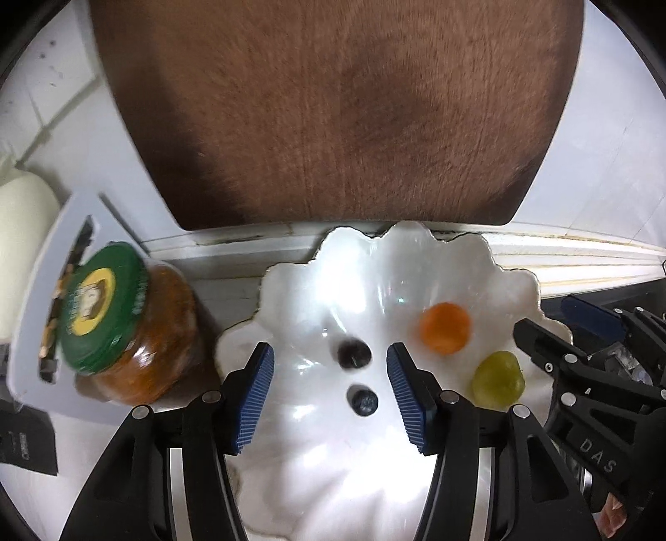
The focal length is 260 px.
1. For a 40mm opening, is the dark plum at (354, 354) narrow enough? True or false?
True.
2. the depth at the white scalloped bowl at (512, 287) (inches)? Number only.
7.3
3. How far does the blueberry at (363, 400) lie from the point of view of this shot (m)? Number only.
0.180
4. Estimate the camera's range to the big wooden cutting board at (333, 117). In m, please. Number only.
0.110
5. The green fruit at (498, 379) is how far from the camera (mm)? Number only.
153
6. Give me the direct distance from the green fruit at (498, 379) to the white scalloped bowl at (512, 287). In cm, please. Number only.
8.3
